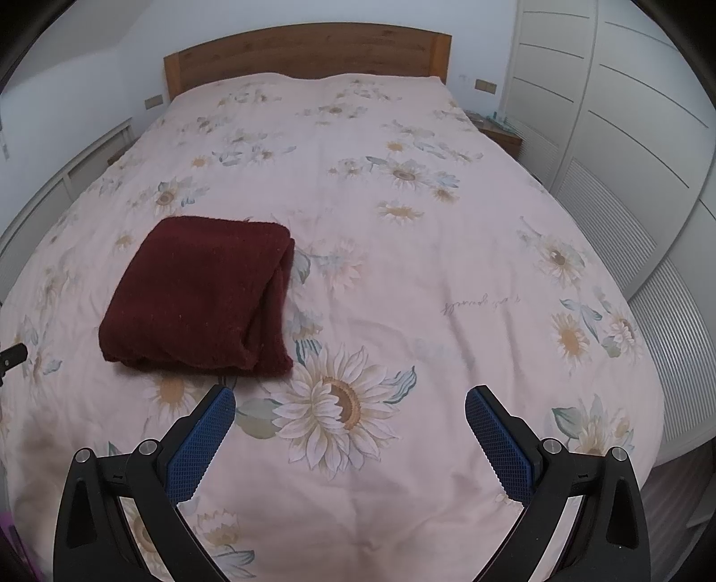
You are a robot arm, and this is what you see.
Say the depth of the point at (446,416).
~26.4 centimeters.
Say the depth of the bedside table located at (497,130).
~132.0 centimeters.
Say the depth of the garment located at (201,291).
~26.5 centimeters.
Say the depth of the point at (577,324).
~33.7 centimeters.
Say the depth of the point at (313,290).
~36.2 centimeters.
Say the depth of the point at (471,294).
~36.0 centimeters.
